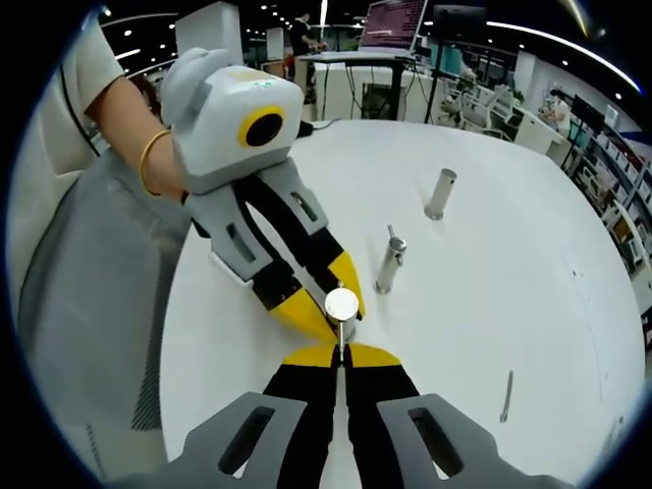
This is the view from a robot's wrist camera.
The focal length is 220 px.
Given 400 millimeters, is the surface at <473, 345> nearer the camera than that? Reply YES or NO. YES
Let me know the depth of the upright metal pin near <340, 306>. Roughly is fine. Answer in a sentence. The range from the camera to the upright metal pin near <340, 306> is 117 millimeters.
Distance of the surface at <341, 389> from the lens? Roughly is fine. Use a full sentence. The distance between the camera and the surface at <341, 389> comes out to 141 millimeters.
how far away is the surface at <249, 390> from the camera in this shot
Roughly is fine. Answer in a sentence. The z-distance from the camera to the surface at <249, 390> is 135 millimeters.
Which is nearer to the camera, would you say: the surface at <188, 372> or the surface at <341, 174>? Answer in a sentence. Of the two, the surface at <188, 372> and the surface at <341, 174>, the one nearest the camera is the surface at <188, 372>.
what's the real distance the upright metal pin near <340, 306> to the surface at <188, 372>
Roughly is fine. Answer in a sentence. From the upright metal pin near <340, 306> to the surface at <188, 372> it is 158 millimeters.
